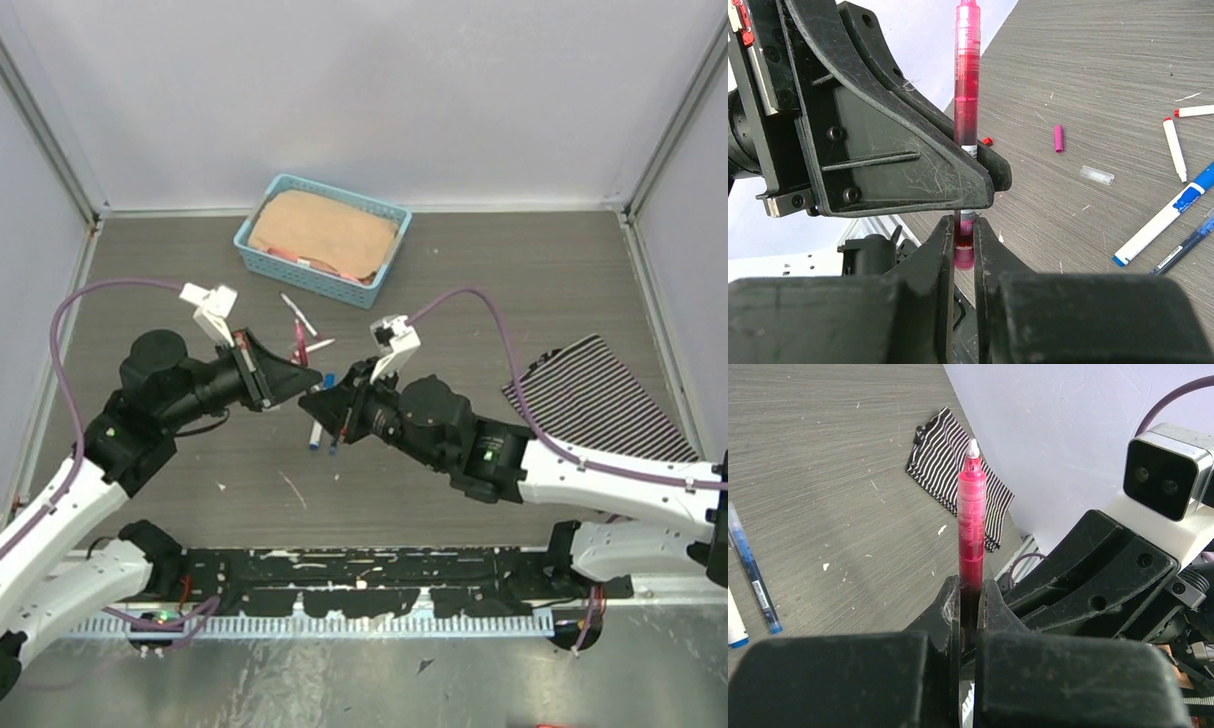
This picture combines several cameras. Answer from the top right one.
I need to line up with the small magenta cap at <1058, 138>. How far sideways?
Right by 13.4 centimeters.
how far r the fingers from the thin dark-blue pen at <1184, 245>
25.7 centimeters.
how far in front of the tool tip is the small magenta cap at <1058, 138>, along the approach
24.5 centimeters.
